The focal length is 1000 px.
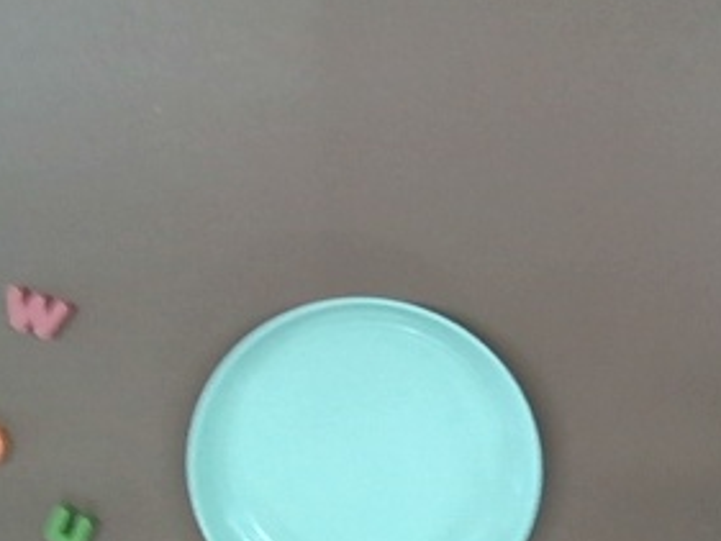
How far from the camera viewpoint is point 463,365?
56.2 centimetres

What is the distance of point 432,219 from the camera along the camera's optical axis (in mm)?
564

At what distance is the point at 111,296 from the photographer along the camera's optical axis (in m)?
0.592

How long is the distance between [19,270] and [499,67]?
0.301 meters

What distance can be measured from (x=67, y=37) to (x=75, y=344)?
0.580 feet

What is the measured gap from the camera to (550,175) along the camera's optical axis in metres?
0.552

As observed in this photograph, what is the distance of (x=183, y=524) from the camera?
0.604m

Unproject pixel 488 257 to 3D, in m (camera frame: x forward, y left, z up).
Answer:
(0.562, -0.073, 0.007)

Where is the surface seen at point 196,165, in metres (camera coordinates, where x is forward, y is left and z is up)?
(0.577, 0.092, 0.060)

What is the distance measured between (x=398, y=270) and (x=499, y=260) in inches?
2.26

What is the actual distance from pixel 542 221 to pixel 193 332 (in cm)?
21.1

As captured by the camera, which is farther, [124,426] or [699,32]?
[124,426]

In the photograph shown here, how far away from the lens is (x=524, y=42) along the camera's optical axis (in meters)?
0.546

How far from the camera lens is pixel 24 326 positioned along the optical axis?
0.601 metres

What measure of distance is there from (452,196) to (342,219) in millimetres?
64

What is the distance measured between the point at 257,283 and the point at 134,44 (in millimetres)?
151

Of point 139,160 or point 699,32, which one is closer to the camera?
point 699,32

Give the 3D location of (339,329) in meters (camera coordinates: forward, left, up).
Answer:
(0.568, 0.011, -0.033)

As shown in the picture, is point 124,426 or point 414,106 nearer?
point 414,106

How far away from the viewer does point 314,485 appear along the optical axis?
1.922 ft

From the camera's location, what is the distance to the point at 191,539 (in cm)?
60.4
